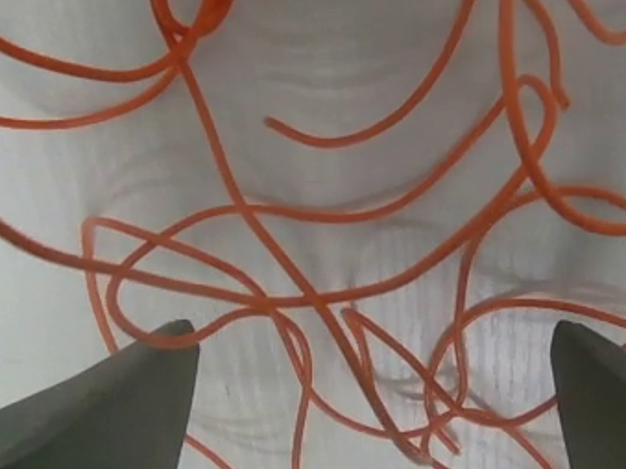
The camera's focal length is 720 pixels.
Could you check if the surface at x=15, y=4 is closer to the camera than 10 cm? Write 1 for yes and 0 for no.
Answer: 0
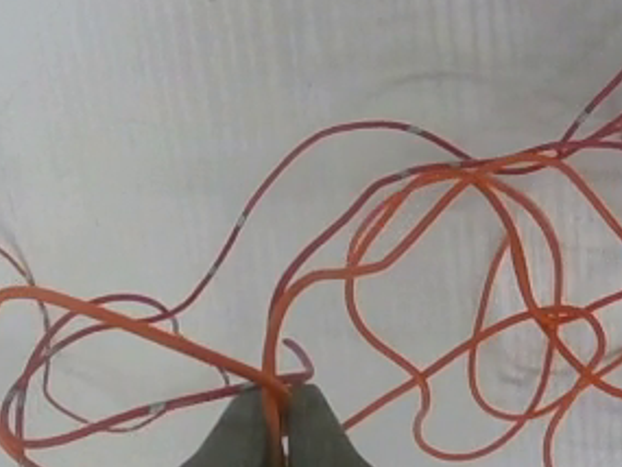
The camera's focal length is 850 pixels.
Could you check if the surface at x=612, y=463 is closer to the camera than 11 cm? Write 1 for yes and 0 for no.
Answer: 0
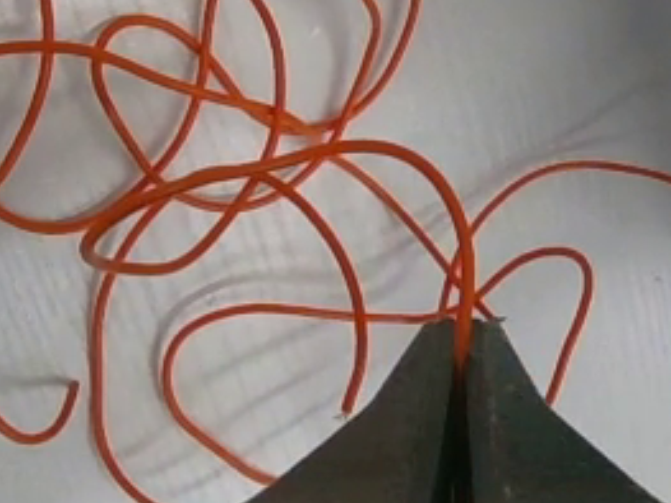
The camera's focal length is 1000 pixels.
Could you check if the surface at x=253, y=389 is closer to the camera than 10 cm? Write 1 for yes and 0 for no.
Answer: 0
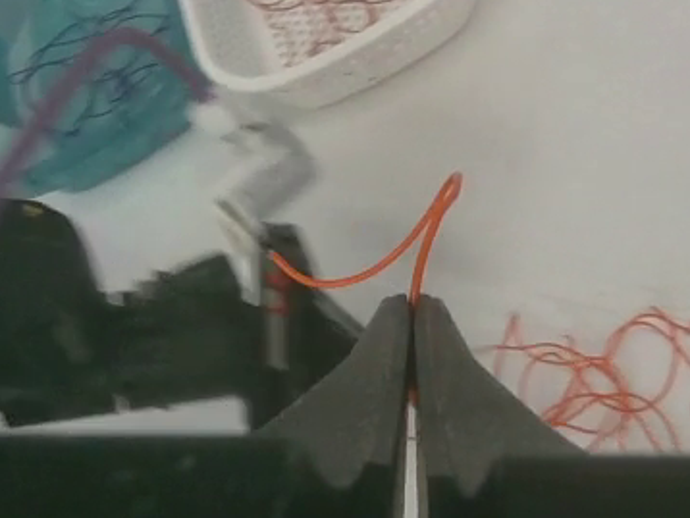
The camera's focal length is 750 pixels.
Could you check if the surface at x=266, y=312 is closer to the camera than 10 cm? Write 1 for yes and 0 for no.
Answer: 0
